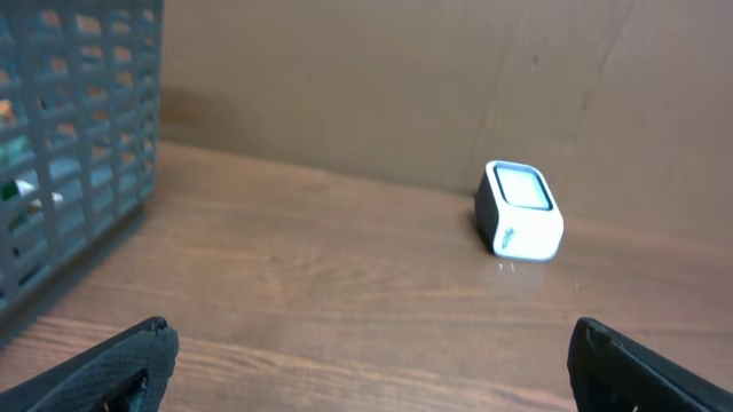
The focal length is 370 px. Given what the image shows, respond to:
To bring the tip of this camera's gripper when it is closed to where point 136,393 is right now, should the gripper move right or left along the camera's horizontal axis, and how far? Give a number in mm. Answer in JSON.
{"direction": "left", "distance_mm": 51}

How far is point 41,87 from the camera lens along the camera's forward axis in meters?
0.23

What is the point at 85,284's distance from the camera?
0.32m

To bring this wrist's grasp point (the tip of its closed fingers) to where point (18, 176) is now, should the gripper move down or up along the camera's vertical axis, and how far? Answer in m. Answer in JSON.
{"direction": "up", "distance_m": 0.053}

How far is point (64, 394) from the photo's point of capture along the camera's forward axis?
0.06m

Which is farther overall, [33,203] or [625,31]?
[625,31]

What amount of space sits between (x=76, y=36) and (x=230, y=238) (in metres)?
0.23

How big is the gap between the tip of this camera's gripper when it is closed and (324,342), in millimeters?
237

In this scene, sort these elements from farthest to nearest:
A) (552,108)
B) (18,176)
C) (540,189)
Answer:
(552,108) > (540,189) > (18,176)

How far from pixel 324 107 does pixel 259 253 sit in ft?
0.95

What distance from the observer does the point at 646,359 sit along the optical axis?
68 millimetres

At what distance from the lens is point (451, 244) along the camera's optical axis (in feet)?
1.61

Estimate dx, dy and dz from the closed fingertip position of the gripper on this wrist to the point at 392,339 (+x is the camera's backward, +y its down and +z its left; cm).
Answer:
(-23.7, 8.4, -2.3)

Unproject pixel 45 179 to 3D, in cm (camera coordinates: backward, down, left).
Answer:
(-25.0, -1.9, 21.9)

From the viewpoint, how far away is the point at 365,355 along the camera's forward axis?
311 mm

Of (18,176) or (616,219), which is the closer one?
(18,176)

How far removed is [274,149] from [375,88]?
0.653 ft

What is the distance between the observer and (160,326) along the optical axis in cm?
8.9

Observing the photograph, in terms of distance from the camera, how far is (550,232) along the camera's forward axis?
0.47 m

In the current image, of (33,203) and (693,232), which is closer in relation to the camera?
(33,203)

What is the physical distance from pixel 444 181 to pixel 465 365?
37.0 centimetres

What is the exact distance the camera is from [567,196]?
63.8 cm

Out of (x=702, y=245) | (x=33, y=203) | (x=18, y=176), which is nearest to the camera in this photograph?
(x=18, y=176)

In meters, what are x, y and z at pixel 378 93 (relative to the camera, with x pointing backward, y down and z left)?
(-0.580, -0.177, -0.017)

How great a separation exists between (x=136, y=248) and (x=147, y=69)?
177 millimetres

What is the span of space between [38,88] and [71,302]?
175 millimetres

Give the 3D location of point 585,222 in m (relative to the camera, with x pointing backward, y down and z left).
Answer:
(-0.633, 0.027, -0.374)
